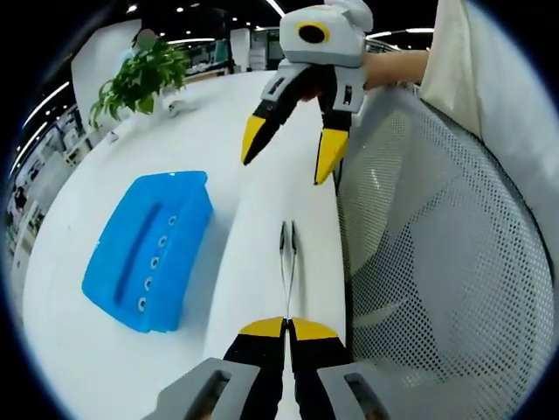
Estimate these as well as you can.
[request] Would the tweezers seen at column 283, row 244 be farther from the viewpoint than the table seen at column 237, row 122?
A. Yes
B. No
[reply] B. No
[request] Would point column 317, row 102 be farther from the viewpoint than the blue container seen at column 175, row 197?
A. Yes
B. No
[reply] A. Yes
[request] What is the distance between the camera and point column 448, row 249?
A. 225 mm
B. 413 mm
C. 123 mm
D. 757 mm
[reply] C. 123 mm
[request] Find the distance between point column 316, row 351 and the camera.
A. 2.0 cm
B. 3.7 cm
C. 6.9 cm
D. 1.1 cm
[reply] C. 6.9 cm
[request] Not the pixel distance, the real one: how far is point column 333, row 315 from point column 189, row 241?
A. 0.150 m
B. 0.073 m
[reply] A. 0.150 m
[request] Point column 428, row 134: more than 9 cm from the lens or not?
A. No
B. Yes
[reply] B. Yes
